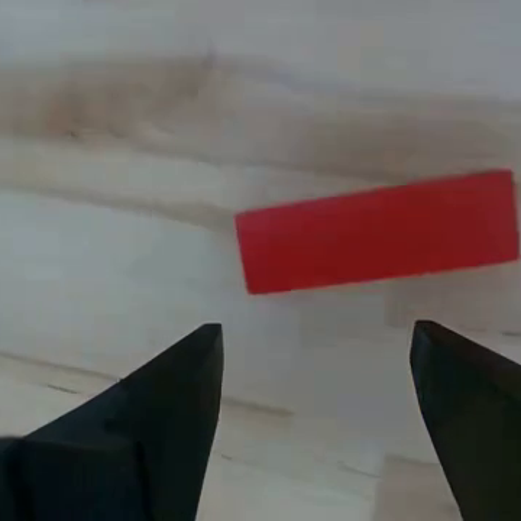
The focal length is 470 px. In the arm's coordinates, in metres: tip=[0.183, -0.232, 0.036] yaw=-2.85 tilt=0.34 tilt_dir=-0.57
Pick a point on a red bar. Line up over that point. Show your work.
Red bar: pixel (379, 230)
Where the gripper would land: (338, 300)
Error right in the picture ≈ 0.014 m
Error up in the picture ≈ 0.025 m
Picture right, in the arm's axes = (cos(yaw), sin(yaw)) = (cos(-2.85), sin(-2.85)) = (-0.958, -0.287)
Picture up, in the arm's axes = (-sin(yaw), cos(yaw)) = (0.287, -0.958)
Move = error right × picture right + error up × picture up = 0.014 × (-0.958, -0.287) + 0.025 × (0.287, -0.958) = (-0.006, -0.028) m
New position = tip + move = (0.183, -0.232) + (-0.006, -0.028) = (0.177, -0.260) m
Distance to move = √((-0.006)² + (-0.028)²) = 0.029 m
Already lined up (within 0.02 m)? 0.029 ≥ 0.02, so no
